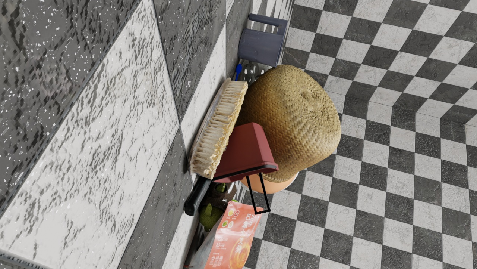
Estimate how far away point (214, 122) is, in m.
0.69
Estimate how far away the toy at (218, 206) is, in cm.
95.1
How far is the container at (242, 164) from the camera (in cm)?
80.2
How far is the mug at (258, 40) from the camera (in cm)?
89.2
